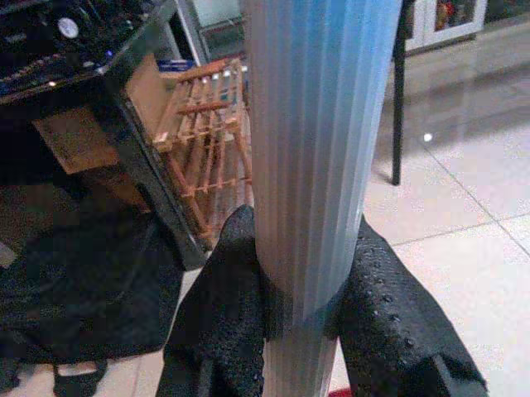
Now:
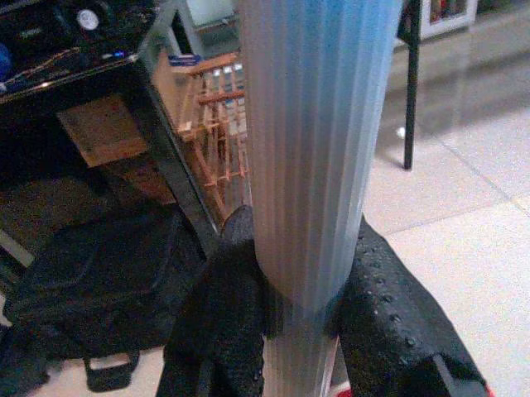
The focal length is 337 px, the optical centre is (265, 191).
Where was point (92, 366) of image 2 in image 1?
[60, 373]
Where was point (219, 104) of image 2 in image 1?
[198, 115]
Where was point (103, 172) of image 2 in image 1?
[83, 179]
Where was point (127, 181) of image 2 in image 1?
[108, 188]
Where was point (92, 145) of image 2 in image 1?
[70, 152]
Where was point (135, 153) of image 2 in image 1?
[111, 162]
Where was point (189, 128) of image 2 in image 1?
[164, 139]
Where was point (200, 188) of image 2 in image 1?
[177, 198]
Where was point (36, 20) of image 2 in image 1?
[20, 26]
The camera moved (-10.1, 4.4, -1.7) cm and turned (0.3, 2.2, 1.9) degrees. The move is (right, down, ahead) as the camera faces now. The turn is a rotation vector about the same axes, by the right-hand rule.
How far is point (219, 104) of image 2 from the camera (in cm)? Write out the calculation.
Match in image 1: (198, 115)
Lens distortion: small
Corrected for the turn = (198, 115) rotated by (-0.3, -2.2, -1.9) degrees = (182, 119)
Disparity in x = 182 − 219 = -37 px
Pixels from centre = 182 − 265 = -83 px
Depth = (focal length × move right − pixels from centre × move ahead) / disparity = (337 × (-10.1) − (-83) × (-1.7)) / (-37) = (-3403.7 − 141.1) / (-37) = -3544.8 / (-37) = 95.8 cm
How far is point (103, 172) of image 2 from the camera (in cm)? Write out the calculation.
Match in image 1: (83, 179)
Lens distortion: small
Corrected for the turn = (83, 179) rotated by (-0.3, -2.2, -1.9) degrees = (66, 187)
Disparity in x = 66 − 103 = -37 px
Pixels from centre = 66 − 265 = -199 px
Depth = (focal length × move right − pixels from centre × move ahead) / disparity = (337 × (-10.1) − (-199) × (-1.7)) / (-37) = (-3403.7 − 338.3) / (-37) = -3742 / (-37) = 101.1 cm
